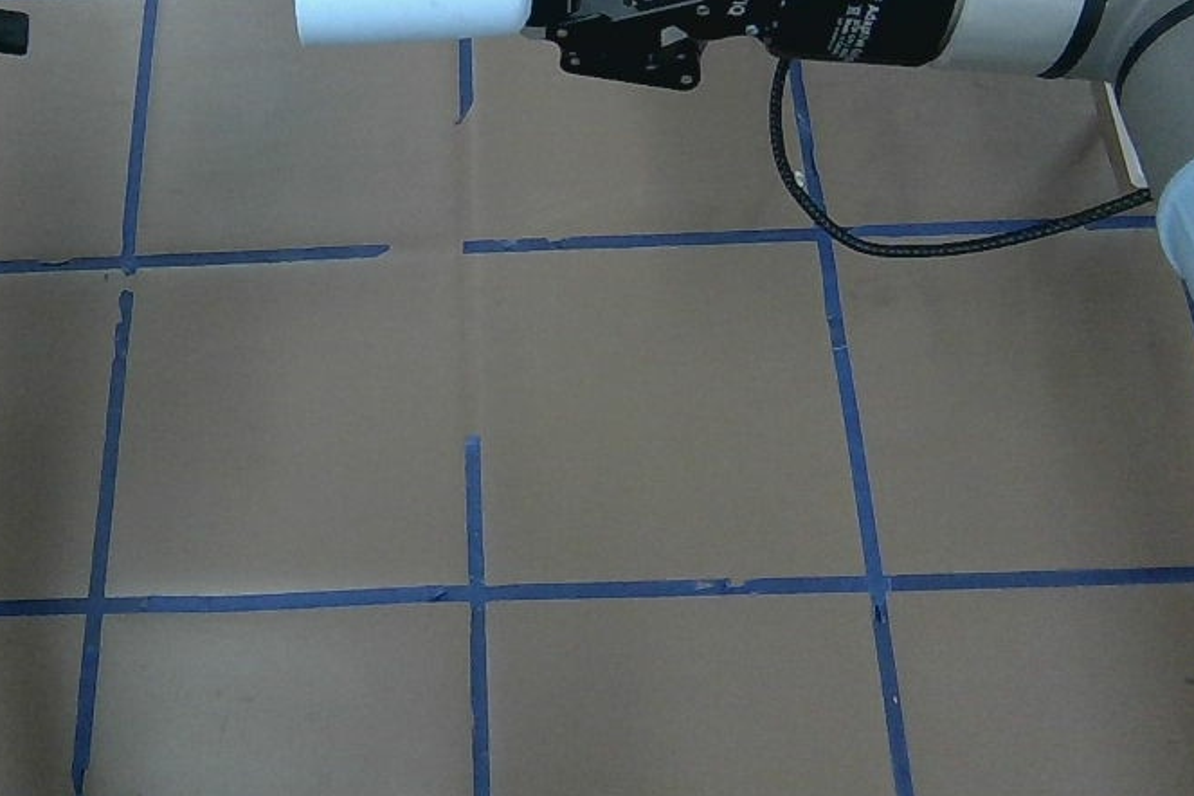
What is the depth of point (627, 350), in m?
0.844
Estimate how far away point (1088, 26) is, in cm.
44.1
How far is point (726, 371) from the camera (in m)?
0.835
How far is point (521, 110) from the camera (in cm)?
92.7
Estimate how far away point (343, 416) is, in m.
0.837
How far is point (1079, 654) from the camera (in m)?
0.750
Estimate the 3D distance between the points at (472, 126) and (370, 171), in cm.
8.2
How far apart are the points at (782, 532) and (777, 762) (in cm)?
13.6
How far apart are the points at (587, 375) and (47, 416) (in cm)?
36.6
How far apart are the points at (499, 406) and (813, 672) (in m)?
0.251
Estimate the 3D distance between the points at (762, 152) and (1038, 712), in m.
0.402
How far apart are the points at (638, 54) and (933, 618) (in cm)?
44.5
